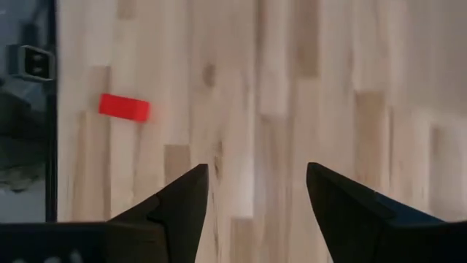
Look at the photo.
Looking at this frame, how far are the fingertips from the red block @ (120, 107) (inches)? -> 11.2
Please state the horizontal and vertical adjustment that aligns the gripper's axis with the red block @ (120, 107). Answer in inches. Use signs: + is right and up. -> (-6.9, -1.1)
